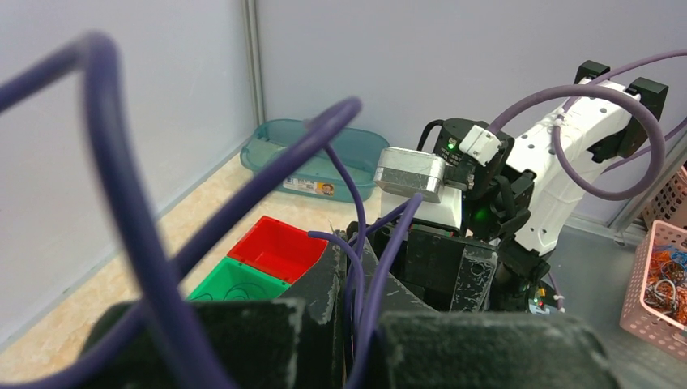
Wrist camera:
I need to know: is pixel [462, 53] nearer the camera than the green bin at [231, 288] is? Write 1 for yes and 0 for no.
0

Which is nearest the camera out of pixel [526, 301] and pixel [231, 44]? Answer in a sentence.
Pixel [526, 301] sits closer.

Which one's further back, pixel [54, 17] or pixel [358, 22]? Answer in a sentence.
My answer is pixel [358, 22].

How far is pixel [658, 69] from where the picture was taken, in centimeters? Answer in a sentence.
I'd say 66.8 cm.

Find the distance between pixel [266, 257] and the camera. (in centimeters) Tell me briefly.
About 73.3 cm.

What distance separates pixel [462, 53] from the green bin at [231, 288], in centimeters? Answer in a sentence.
It's about 69.3 cm.

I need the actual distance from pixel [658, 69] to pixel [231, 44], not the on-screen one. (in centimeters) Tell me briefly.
approx 93.3 cm

